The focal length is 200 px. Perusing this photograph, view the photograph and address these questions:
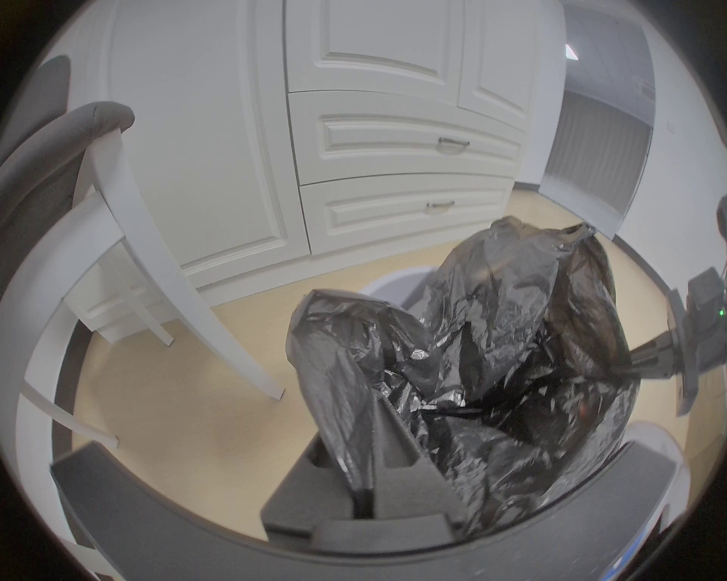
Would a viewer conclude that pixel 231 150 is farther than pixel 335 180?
No

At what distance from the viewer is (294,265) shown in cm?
50.7

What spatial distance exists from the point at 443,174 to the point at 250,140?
0.481 m

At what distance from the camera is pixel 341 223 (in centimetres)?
47.4

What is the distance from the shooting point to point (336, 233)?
1.606 feet

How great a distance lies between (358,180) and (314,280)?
0.295 metres

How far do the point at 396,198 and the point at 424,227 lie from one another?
6.39 inches

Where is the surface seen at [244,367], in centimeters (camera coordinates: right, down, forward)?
(-16.0, 10.4, 22.9)

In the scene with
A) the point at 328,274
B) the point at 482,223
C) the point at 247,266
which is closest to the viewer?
the point at 247,266

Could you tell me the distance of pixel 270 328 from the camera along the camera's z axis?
1.443 feet

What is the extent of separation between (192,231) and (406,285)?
445mm

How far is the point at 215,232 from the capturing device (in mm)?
353

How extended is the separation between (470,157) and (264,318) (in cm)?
73.1

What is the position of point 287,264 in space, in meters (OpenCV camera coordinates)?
(-0.200, -0.070, 0.494)

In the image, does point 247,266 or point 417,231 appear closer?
point 247,266

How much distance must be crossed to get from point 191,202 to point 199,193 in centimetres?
2.7

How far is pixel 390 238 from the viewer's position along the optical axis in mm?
574

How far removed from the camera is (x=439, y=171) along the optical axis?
1.525 ft

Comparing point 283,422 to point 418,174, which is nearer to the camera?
point 283,422

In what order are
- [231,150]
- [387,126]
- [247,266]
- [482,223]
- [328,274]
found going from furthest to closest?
1. [482,223]
2. [328,274]
3. [247,266]
4. [387,126]
5. [231,150]

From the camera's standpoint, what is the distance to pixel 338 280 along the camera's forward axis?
1.826 feet

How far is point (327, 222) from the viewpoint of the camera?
18.00 inches

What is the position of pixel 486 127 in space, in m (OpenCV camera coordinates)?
(0.356, -0.474, 0.399)
